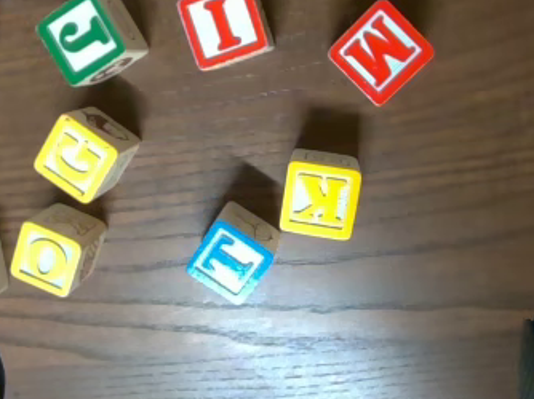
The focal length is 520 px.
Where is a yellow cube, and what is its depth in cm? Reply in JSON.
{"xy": [323, 174], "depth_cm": 21.2}
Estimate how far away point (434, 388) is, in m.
0.26
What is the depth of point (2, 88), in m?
0.26
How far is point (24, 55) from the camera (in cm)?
25.0
